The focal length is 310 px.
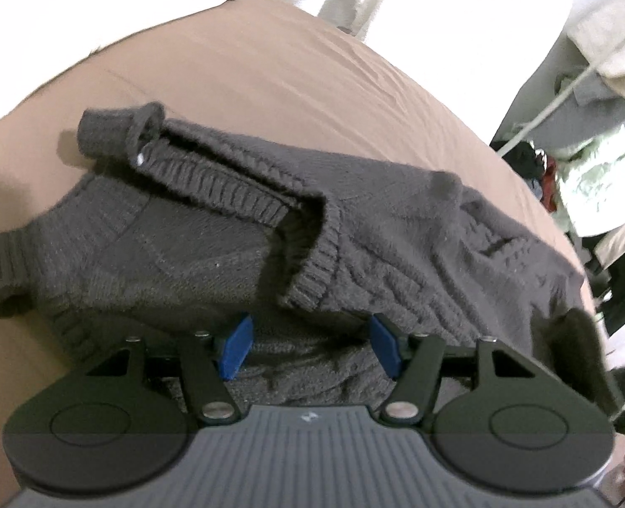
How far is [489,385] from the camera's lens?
2.57 inches

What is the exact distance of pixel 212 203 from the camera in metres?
0.160

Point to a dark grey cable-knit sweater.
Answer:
(346, 239)

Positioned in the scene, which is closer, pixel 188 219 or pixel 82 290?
pixel 82 290

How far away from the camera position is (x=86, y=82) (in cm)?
16.4

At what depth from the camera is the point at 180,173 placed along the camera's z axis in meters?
0.146

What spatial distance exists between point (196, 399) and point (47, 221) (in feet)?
0.405

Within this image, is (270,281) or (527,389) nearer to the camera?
(527,389)

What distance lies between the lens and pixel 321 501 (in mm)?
39

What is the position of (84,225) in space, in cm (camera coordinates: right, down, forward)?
(-11.3, -1.5, 12.4)

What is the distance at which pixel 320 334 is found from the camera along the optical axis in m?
0.161

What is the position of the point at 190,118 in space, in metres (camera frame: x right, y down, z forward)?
(-0.090, -0.102, 0.202)

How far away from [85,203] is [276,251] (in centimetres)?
11.0

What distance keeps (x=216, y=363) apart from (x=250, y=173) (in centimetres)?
10.7

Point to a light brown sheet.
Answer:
[283,80]

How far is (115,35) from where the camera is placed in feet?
0.611

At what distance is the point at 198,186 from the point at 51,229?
0.082m

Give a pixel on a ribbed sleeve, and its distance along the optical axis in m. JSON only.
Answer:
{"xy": [220, 189], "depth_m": 0.159}

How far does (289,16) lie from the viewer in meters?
0.361

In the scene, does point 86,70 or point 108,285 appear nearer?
point 108,285
